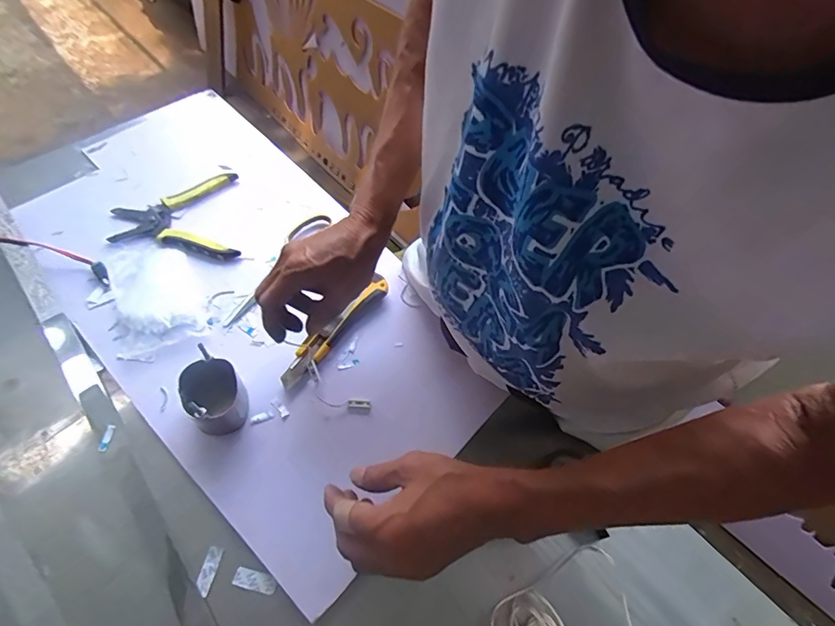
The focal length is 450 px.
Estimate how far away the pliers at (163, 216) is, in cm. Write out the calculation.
Opposite edges: (107, 240), (237, 174)
Real size across the line of sight ≈ 18.7 cm
Apparent size = √((237 - 107)² + (240 - 174)²) = 146 px
Distance = focal length × real size / apparent size = 450 × 18.7 / 146 = 57.6 cm
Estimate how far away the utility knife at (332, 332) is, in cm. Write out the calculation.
Opposite edges: (384, 277), (281, 384)
Real size across the line of sight ≈ 17.0 cm
Apparent size = √((384 - 281)² + (384 - 277)²) = 149 px
Distance = focal length × real size / apparent size = 450 × 17.0 / 149 = 51.3 cm
